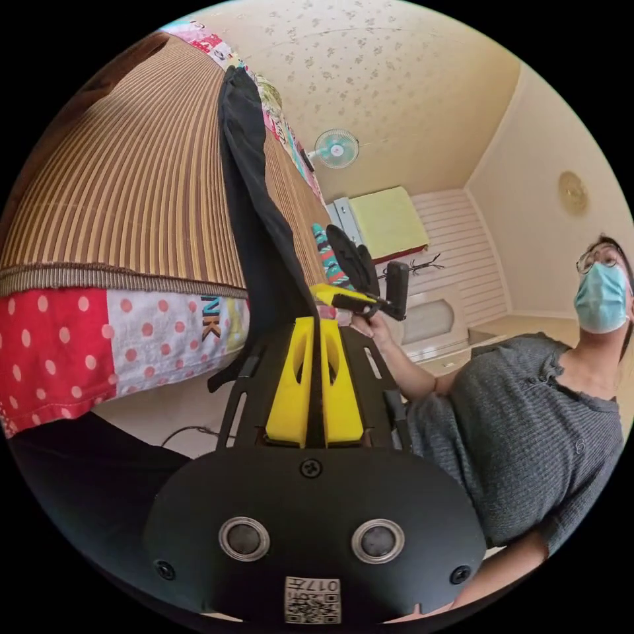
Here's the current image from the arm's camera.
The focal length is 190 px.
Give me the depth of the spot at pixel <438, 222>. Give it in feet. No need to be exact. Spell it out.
Nine feet
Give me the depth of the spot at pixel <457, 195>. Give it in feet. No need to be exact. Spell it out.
Eight feet
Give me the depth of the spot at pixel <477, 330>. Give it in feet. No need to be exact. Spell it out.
Eight feet
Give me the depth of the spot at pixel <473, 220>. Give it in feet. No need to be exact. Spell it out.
Eight feet
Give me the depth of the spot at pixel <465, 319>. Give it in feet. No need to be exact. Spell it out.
Nine feet
